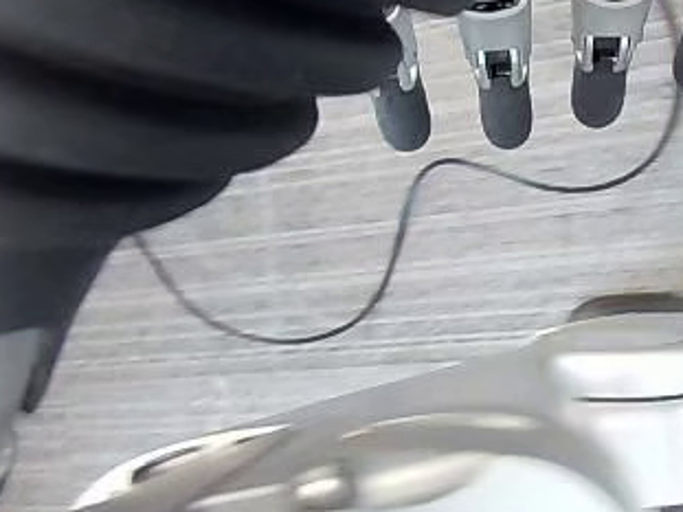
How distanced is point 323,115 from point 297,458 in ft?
1.972

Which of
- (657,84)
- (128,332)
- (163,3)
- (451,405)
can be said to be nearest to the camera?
(163,3)

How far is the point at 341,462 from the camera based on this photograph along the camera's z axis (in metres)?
0.124

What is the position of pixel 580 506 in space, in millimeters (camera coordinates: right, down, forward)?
(49, 51, 136)

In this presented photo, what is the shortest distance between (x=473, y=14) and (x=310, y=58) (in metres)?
0.097

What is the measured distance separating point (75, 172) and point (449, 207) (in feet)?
1.942

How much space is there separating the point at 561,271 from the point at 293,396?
318mm

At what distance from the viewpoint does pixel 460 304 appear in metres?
0.643

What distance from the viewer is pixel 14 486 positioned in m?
0.931

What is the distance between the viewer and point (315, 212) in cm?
71.0

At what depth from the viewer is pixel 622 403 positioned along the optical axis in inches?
9.70

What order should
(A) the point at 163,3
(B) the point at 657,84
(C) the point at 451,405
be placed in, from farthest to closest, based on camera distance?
(B) the point at 657,84 → (C) the point at 451,405 → (A) the point at 163,3

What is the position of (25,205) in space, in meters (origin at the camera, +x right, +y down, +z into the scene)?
(-0.028, -0.005, 0.064)

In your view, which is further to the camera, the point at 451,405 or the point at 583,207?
the point at 583,207

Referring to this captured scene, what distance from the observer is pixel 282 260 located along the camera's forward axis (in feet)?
2.405

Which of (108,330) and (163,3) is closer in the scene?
(163,3)

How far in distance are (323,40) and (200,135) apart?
1.5cm

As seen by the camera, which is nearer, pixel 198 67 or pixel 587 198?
pixel 198 67

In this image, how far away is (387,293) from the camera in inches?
26.72

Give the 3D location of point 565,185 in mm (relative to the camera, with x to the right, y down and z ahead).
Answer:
(207, -64, 586)

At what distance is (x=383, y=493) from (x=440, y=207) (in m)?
0.540

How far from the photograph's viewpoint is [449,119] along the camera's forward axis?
63.4 cm

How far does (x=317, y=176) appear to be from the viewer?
707mm
